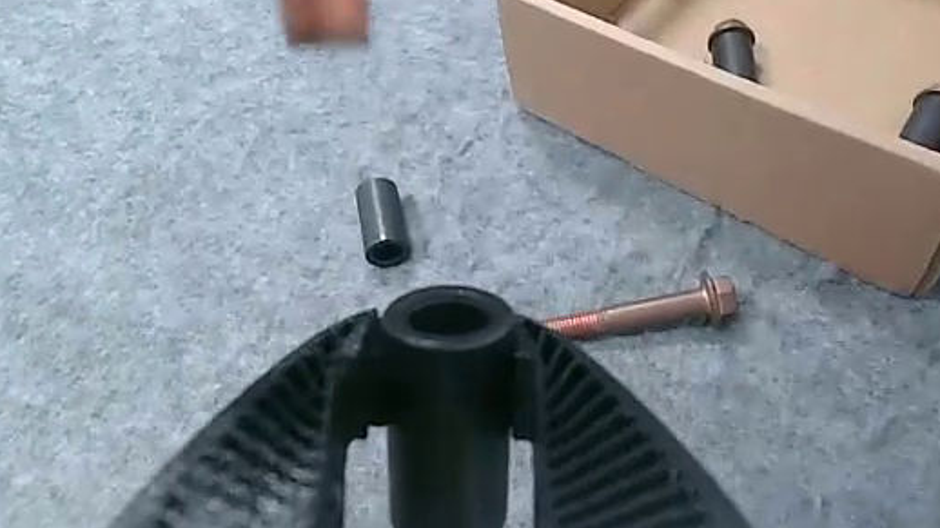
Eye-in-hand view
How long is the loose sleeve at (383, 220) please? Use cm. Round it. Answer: The maximum extent of the loose sleeve at (383, 220) is roughly 4 cm.
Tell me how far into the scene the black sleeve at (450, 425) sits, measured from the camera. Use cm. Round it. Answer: The depth of the black sleeve at (450, 425) is 12 cm.
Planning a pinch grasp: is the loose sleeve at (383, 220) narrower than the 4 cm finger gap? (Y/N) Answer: Y
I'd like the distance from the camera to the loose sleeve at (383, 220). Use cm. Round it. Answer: The camera is separated from the loose sleeve at (383, 220) by 31 cm.
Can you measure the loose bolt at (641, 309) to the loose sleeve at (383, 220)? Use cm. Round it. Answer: The vector from the loose bolt at (641, 309) to the loose sleeve at (383, 220) has a length of 10 cm.
